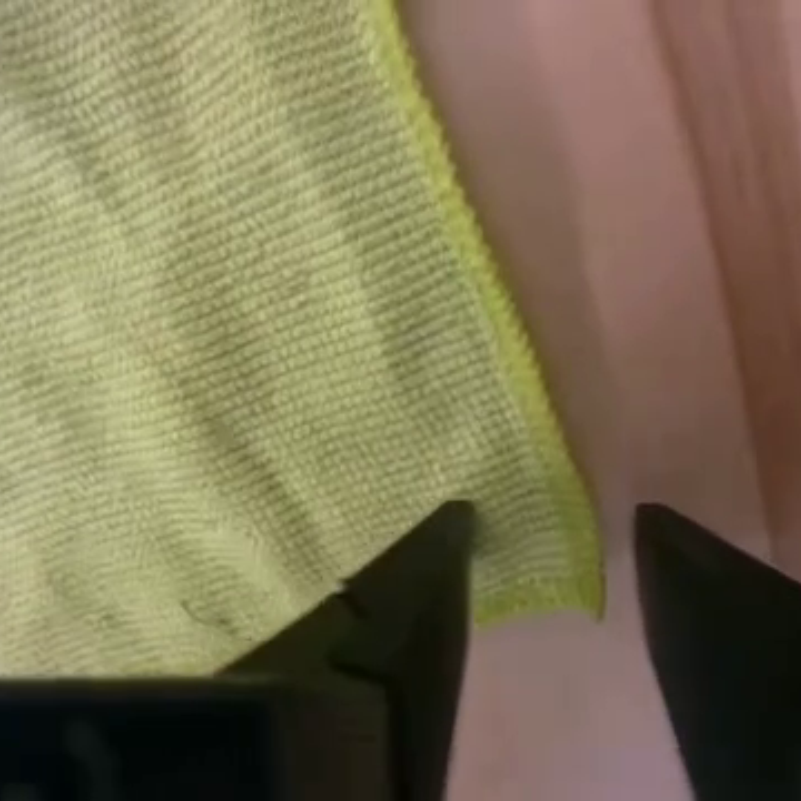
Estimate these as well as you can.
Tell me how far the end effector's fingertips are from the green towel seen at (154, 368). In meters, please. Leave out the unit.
0.07

